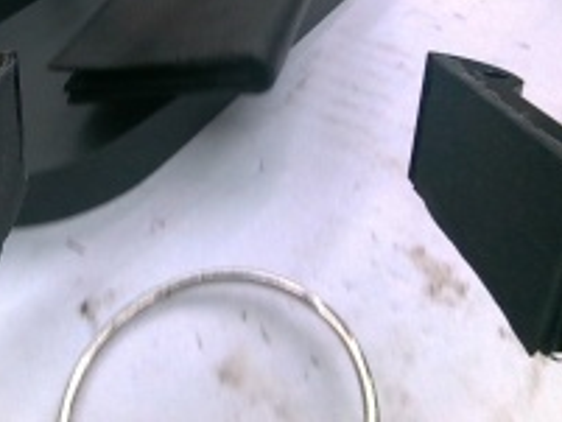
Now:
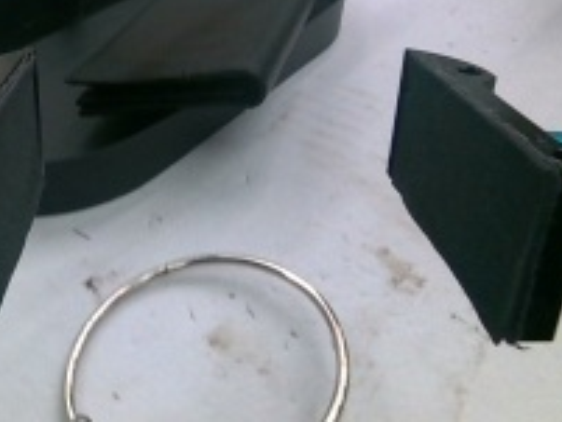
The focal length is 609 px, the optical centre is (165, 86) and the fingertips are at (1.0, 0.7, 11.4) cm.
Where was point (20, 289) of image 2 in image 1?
[8, 317]
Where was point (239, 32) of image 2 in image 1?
out of view
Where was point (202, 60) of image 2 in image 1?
[201, 37]
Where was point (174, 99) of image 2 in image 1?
[171, 85]
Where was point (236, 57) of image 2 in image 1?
[239, 33]
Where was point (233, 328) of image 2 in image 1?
[246, 358]
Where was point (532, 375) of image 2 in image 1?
out of view
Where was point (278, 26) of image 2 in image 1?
out of view
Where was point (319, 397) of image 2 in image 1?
out of view
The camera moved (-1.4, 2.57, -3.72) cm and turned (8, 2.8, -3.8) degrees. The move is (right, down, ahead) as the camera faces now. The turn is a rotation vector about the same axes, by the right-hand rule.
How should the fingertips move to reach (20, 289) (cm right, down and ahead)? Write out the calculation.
In image 1: (8, 317)
Lens distortion: small
Corrected for the turn = (8, 317) rotated by (-8, -2.8, 3.8) degrees = (-55, 412)
Disparity in y = 412 - 289 = 123 px
Pixels from centre = 412 - 86 = 326 px
Depth = (focal length × move down - pixels from centre × move ahead) / disparity = (609 × 2.57 - 326 × (-3.72)) / 123 = (1565.13 - (-1212.72)) / 123 = 2777.85 / 123 = 22.6 cm
Right of the camera = (x - centre x) × depth / focal length = (20 - 165) × 22.6 / 609 = -5.4 cm
Down from the camera = (y - centre y) × depth / focal length = (289 - 86) × 22.6 / 609 = 7.5 cm
From the fingertips = (right, down, depth) - fingertips = (-5.4, 7.5, 22.6) - (1.0, 0.7, 11.4) = (-6.4, 6.8, 11.2) cm
Would the fingertips close on that exact spot? no
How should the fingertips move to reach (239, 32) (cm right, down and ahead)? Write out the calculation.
In image 1: out of view, so can't triangulate
Depth ≈ 28.3 cm
Right of the camera = (x - centre x) × depth / focal length = (239 - 165) × 28.3 / 609 = 3.4 cm
Down from the camera = (y - centre y) × depth / focal length = (32 - 86) × 28.3 / 609 = -2.5 cm
From the fingertips = (right, down, depth) - fingertips = (3.4, -2.5, 28.3) - (1.0, 0.7, 11.4) = (2.4, -3.2, 16.9) cm
Would the fingertips close on that exact spot? no
